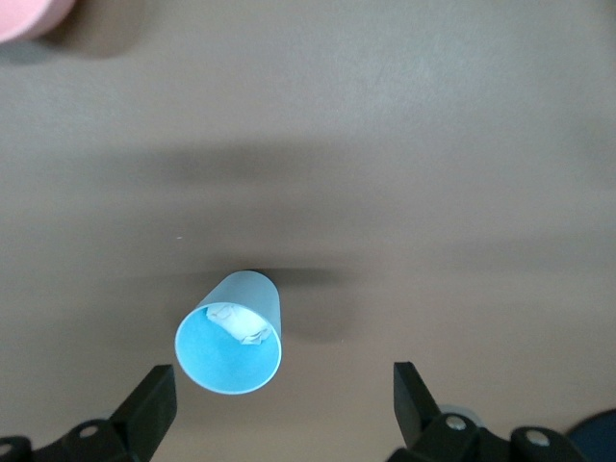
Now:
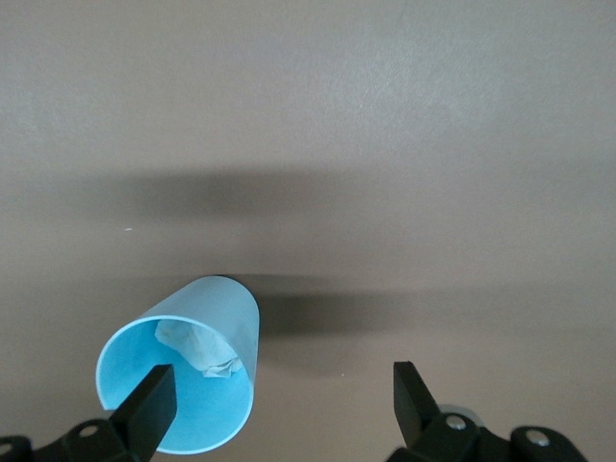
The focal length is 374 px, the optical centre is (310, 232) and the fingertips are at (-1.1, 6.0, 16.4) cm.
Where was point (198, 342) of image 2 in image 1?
[237, 319]
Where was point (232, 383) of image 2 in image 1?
[262, 347]
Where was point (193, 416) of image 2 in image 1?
[237, 371]
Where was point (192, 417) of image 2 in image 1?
[235, 371]
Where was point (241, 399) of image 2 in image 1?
[270, 358]
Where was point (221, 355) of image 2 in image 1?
[253, 328]
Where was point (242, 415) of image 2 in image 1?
[272, 368]
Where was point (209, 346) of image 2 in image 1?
[244, 322]
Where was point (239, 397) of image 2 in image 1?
[269, 356]
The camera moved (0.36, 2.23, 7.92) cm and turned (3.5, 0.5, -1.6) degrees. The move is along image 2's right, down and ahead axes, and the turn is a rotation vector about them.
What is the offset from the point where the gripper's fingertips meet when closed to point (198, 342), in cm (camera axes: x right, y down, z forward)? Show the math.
Same point in image 1: (237, 319)
Lens distortion: small
With the camera's turn undone = (237, 319) rotated by (-3.5, -0.5, 1.6) degrees = (230, 341)
Shift in x = 230 - 198 = 32 px
Pixels from centre = 230 - 310 = -80 px
Depth = (focal length * move right - pixels from centre * move ahead) / shift = (374 * 0.36 - (-80) * 7.92) / 32 = (134.64 - (-633.6)) / 32 = 768.24 / 32 = 24.0 cm
Right of the camera = (x - centre x) * depth / focal length = (198 - 310) * 24.0 / 374 = -7.2 cm
Down from the camera = (y - centre y) * depth / focal length = (342 - 232) * 24.0 / 374 = 7.1 cm
From the fingertips = (right, down, depth) - fingertips = (-7.2, 7.1, 24.0) - (-1.1, 6.0, 16.4) = (-6.1, 1.1, 7.6) cm
Would the fingertips close on that exact spot? no
